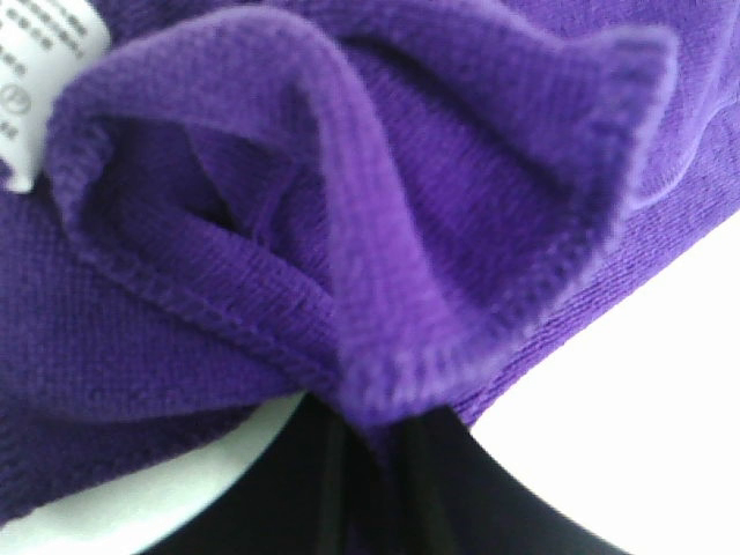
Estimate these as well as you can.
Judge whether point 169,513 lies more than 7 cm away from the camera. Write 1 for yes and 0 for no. 1
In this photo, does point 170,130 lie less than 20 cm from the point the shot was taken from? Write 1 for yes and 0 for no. 1
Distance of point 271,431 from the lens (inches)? About 4.2 in.
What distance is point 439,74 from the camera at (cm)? I'd say 9.9 cm.
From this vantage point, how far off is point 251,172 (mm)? Close to 91 mm.
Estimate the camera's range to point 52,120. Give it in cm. It's 7.6 cm away.
